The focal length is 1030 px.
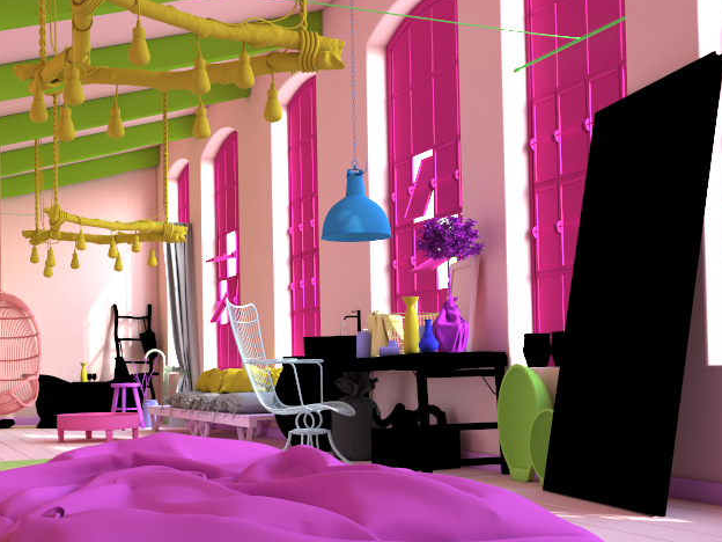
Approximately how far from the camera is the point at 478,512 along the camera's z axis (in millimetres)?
2519

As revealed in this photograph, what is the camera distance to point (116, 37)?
879cm

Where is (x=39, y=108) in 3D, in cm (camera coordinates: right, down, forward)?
(-179, -91, 566)

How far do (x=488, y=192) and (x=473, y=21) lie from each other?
125cm

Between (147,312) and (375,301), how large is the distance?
7173 mm

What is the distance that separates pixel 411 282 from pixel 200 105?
10.9 ft

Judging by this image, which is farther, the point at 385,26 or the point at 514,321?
the point at 385,26

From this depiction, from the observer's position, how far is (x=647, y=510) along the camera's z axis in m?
4.88

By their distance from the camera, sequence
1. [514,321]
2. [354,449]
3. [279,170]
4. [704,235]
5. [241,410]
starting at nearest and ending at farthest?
[704,235] < [514,321] < [354,449] < [241,410] < [279,170]

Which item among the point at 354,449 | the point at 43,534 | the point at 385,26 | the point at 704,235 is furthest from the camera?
the point at 385,26

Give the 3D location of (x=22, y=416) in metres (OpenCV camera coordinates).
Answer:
(-4.84, 2.07, 14.26)

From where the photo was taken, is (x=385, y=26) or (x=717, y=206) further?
(x=385, y=26)

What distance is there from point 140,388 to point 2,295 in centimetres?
344

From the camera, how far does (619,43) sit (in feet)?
21.0

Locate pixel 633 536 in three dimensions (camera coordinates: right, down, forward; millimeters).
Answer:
(1127, 1103, 4298)

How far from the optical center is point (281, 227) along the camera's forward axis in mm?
11066

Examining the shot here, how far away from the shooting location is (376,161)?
901 cm

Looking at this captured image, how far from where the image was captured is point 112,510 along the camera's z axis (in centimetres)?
214

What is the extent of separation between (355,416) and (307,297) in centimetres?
288

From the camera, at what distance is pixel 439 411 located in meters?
7.51

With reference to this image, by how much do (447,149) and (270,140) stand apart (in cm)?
340

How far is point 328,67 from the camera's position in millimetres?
5416
